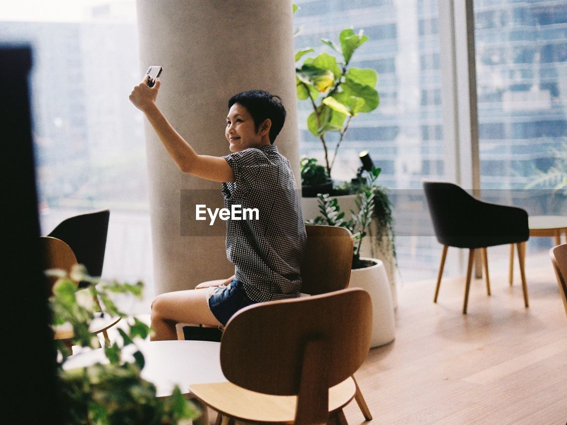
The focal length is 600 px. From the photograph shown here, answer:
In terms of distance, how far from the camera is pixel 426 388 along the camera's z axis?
2.93 metres

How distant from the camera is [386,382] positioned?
3028 mm

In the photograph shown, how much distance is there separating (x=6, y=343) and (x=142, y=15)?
107 inches

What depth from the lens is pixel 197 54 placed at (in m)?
2.95

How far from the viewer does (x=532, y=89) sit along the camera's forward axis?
17.3 feet

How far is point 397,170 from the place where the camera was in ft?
17.2

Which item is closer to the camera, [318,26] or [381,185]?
[381,185]

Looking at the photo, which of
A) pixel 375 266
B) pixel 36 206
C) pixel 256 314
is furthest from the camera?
pixel 375 266

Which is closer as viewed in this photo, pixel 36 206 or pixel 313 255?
pixel 36 206

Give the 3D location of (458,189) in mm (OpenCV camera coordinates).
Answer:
(1252, -163, 4289)

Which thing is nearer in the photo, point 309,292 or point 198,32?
point 309,292

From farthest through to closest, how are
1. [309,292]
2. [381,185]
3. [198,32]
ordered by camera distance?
[381,185], [198,32], [309,292]

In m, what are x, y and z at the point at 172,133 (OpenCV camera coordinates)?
(-0.39, -0.28, 2.08)

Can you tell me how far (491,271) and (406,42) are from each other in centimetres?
219

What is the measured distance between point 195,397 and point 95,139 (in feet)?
9.30

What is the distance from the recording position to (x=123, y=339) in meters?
0.81

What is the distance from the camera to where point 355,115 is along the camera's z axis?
4.41 meters

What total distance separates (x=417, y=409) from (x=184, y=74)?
76.4 inches

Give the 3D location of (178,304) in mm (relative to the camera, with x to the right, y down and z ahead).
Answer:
(-408, 357, 2318)

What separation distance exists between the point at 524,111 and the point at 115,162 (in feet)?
11.5

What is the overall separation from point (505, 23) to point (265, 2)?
3.03 metres

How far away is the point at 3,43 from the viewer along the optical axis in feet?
2.02

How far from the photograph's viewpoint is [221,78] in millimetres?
2962
